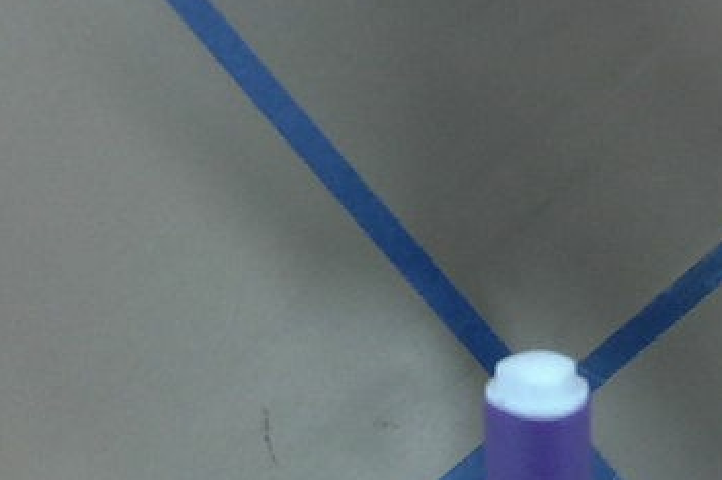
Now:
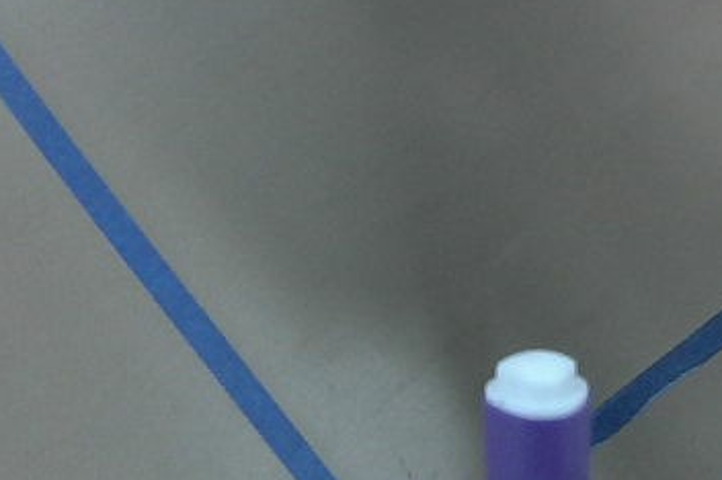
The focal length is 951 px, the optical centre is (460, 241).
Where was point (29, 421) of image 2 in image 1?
[162, 262]
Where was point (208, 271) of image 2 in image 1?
[332, 101]
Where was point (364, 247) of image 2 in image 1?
[491, 68]
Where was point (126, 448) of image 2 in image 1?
[260, 285]
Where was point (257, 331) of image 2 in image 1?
[386, 161]
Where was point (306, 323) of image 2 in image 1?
[436, 150]
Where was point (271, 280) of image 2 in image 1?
[397, 107]
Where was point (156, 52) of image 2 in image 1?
out of view
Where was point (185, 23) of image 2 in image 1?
out of view
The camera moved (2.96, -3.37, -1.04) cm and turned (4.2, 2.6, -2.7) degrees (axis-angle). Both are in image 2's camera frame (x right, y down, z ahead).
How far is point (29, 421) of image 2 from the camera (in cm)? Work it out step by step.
In image 1: (162, 262)
Lens distortion: small
Without the rotation = (162, 262) rotated by (-4.2, -2.6, 2.7) degrees = (110, 317)
Parallax in y = 317 − 421 = -104 px
Pixels from centre = 317 − 241 = 76 px
Depth = (focal length × move down − pixels from centre × move ahead) / parallax = (951 × (-3.37) − 76 × (-1.04)) / (-104) = (-3204.87 − (-79.04)) / (-104) = -3125.83 / (-104) = 30.1 cm
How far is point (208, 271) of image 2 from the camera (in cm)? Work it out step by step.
In image 1: (332, 101)
Lens distortion: small
Without the rotation = (332, 101) rotated by (-4.2, -2.6, 2.7) degrees = (294, 164)
Parallax in y = 164 − 271 = -107 px
Pixels from centre = 164 − 241 = -77 px
Depth = (focal length × move down − pixels from centre × move ahead) / parallax = (951 × (-3.37) − (-77) × (-1.04)) / (-107) = (-3204.87 − 80.08) / (-107) = -3284.95 / (-107) = 30.7 cm
